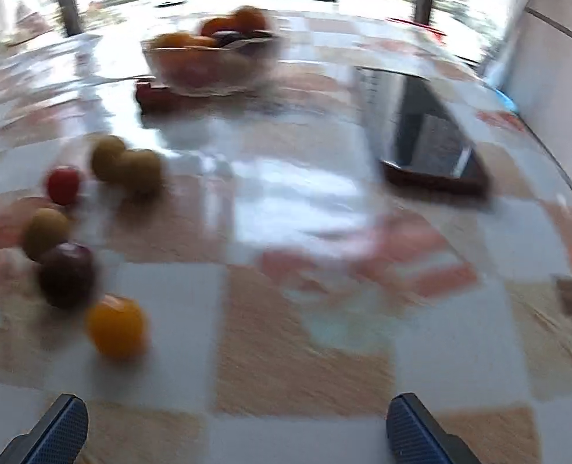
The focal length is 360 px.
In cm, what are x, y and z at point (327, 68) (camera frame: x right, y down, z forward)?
(4.2, -15.4, 31.0)

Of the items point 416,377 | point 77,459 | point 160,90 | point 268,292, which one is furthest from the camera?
point 160,90

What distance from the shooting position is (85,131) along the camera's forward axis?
231 millimetres

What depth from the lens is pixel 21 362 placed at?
0.357ft

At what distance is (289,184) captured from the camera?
18.6cm

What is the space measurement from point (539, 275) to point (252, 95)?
0.226 metres

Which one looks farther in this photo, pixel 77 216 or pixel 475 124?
pixel 475 124

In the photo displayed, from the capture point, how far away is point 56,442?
0.228ft

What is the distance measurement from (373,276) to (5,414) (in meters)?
0.162

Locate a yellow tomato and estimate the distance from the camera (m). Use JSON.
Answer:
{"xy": [115, 327], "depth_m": 0.106}

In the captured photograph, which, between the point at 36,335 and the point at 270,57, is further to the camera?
the point at 270,57

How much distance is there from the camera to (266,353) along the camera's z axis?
12.1 centimetres

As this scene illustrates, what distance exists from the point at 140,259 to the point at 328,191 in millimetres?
98

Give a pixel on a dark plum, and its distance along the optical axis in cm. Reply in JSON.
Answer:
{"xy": [67, 274], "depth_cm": 12.0}

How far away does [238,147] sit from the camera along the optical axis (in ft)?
0.685

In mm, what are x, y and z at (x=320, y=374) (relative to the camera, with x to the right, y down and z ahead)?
(13, 49, 116)

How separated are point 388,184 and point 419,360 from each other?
100 mm

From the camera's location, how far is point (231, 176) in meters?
0.189

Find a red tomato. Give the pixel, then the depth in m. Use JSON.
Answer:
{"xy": [63, 184], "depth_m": 0.163}

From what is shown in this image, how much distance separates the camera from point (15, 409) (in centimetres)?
9.5
